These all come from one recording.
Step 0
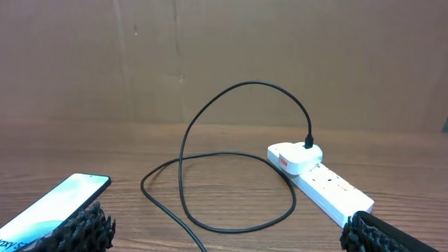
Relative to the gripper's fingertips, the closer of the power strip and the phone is the power strip.
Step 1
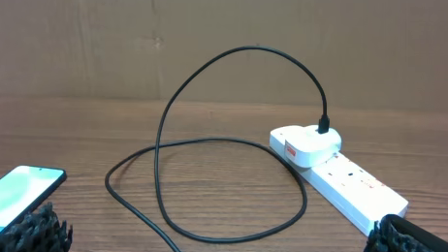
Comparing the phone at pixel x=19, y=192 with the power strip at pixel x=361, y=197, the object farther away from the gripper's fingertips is the phone.
